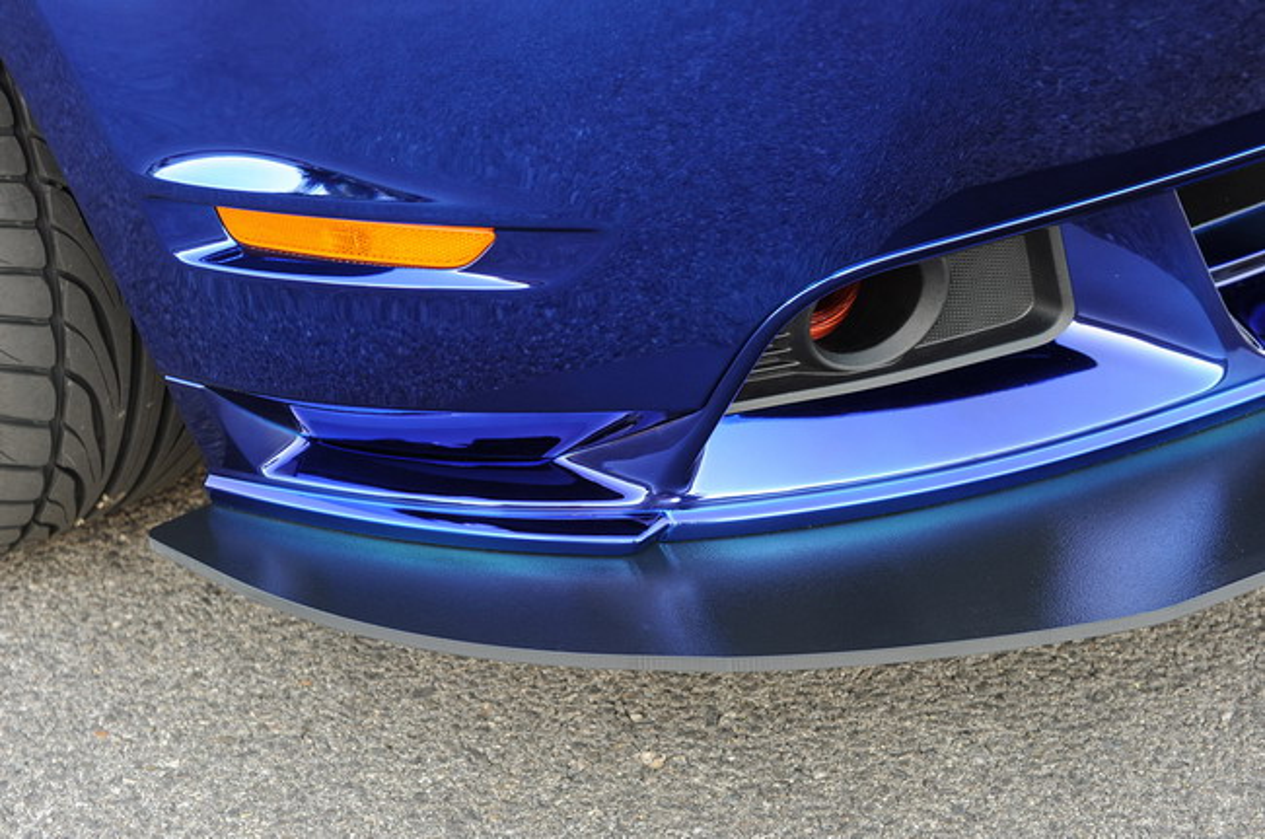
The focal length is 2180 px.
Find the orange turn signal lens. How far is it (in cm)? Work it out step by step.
Position in the image: (359, 240)
Endpoints: (224, 226), (485, 250)
Size in pixels = √((485 − 224)² + (250 − 226)²) = 262 px
Actual size ≈ 14.3 cm
Distance = focal length × actual size ÷ size in pixels = 2180 × 14.3 ÷ 262 = 119.0 cm
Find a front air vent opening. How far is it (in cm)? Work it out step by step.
Position in the image: (917, 322)
Endpoints: (730, 407), (1065, 271)
Size in pixels = √((1065 − 730)² + (407 − 271)²) = 362 px
Actual size ≈ 20.9 cm
Distance = focal length × actual size ÷ size in pixels = 2180 × 20.9 ÷ 362 = 125.9 cm
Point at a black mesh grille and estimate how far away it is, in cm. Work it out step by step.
Position in the image: (983, 291)
Endpoints: (919, 345), (1026, 248)
Size in pixels = √((1026 − 919)² + (345 − 248)²) = 144 px
Actual size ≈ 8.4 cm
Distance = focal length × actual size ÷ size in pixels = 2180 × 8.4 ÷ 144 = 127.2 cm
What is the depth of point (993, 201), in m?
1.145
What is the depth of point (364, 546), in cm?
130.0
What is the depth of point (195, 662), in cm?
147.7
